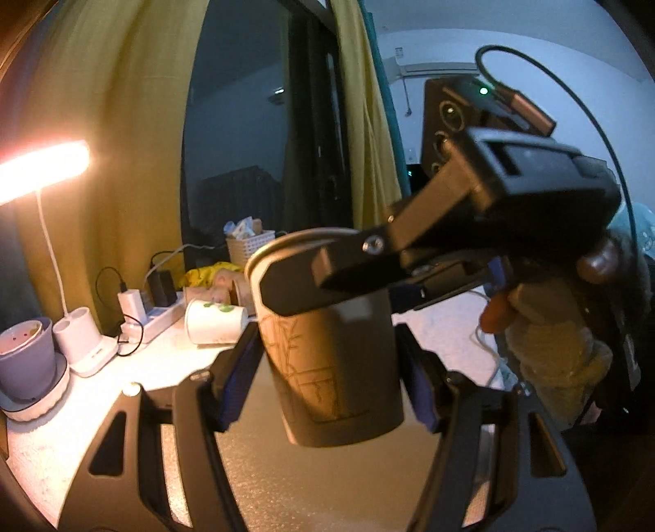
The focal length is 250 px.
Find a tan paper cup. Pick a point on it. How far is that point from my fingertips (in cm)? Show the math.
Where the fingertips would meet: at (325, 330), depth ≈ 13.1 cm
Tan paper cup: at (333, 362), depth ≈ 8.2 cm
Ahead = object depth - fingertip depth = 8.2 - 13.1 = -4.9 cm
Right of the fingertips ≈ 0.3 cm
Down from the fingertips ≈ -0.1 cm
Total distance = sqrt(ahead^2 + right^2 + down^2) = sqrt((-4.9)^2 + 0.3^2 + (-0.1)^2) = 4.9 cm
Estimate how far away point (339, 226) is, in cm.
124.4
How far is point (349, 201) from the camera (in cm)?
121.9
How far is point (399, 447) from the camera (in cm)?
15.8
